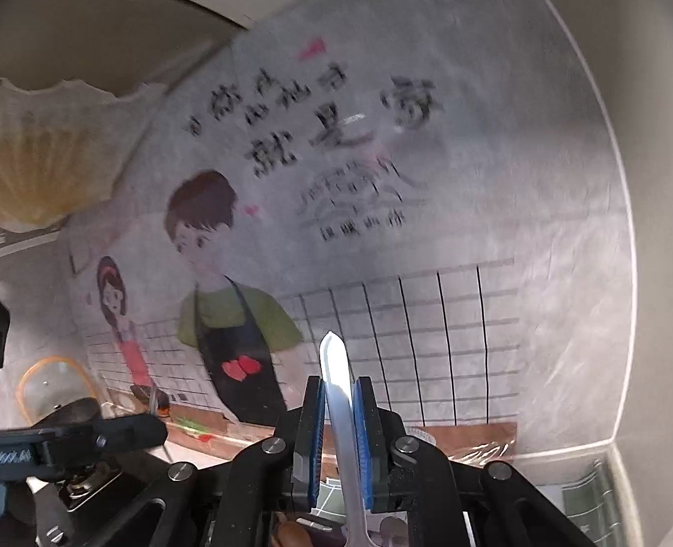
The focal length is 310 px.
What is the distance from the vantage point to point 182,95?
38.3cm

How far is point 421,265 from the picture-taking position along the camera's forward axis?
304 mm

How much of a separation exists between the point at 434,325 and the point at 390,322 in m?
0.05

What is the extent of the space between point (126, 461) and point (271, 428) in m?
0.49

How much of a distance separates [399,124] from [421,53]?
0.09 meters

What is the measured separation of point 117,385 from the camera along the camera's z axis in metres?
0.72

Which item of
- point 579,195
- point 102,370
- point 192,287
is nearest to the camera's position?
point 579,195

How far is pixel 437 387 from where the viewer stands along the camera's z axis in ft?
1.06

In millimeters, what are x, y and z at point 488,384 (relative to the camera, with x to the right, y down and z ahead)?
(171, 120, 297)

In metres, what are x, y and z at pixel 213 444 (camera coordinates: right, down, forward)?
(-0.259, 0.349, 0.525)

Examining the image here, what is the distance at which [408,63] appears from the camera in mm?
259

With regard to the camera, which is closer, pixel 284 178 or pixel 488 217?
pixel 488 217

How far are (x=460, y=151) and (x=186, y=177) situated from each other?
1.225ft

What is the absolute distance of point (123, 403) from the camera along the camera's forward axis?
2.436 ft

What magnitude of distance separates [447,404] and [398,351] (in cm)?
9.0

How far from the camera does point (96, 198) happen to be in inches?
17.95

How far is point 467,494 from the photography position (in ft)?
0.19

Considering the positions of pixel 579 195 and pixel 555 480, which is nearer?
pixel 579 195

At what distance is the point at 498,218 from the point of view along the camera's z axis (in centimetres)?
26.3

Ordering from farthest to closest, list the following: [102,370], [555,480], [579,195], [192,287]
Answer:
1. [102,370]
2. [192,287]
3. [555,480]
4. [579,195]

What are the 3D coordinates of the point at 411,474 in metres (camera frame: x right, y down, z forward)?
(0.020, 0.053, 0.067)

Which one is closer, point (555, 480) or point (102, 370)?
point (555, 480)

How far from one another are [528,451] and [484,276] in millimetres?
242
